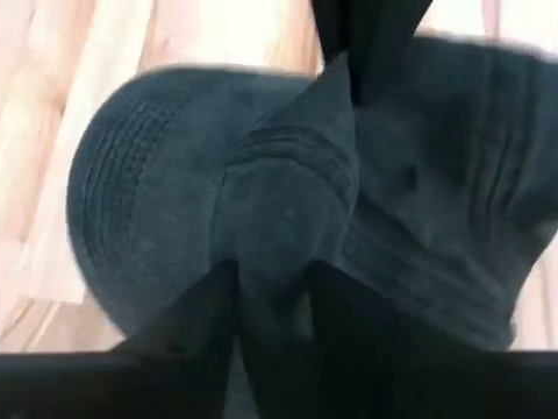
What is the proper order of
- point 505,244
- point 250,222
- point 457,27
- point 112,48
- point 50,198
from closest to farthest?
point 250,222
point 505,244
point 50,198
point 112,48
point 457,27

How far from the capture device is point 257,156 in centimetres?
11.3

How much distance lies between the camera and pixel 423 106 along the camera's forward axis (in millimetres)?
142

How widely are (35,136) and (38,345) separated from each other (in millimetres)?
146

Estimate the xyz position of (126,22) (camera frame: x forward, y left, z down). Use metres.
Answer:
(0.292, 0.124, -0.151)

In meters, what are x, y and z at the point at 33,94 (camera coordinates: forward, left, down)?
(0.266, 0.186, -0.087)

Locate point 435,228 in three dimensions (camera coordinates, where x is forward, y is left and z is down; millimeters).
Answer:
(142, -56, 7)

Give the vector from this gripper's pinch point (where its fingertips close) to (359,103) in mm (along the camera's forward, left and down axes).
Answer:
(21, -28, -55)

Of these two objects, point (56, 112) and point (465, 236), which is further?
point (56, 112)

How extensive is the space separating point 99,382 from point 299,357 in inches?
2.99

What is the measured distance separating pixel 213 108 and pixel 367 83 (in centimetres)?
6.1

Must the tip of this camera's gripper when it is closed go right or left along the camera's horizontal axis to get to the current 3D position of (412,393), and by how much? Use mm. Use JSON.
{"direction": "right", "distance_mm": 21}

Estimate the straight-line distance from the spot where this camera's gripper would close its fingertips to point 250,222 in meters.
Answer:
0.02

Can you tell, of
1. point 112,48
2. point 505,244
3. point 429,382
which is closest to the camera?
point 429,382

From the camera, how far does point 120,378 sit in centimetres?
3.3

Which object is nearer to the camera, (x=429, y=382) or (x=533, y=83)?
(x=429, y=382)

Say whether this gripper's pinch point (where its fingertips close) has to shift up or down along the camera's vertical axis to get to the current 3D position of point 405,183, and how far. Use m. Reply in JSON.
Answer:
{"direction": "up", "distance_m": 0.029}

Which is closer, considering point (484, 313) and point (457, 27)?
point (484, 313)

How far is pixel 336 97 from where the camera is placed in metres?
0.12

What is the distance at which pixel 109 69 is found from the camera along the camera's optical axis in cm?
27.9

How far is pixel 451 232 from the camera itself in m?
0.14

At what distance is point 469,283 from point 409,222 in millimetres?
33

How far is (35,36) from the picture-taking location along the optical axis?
28.0 cm

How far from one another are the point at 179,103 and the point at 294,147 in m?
0.07

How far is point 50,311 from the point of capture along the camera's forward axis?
0.23 metres

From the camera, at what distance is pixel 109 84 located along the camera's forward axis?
0.28 metres
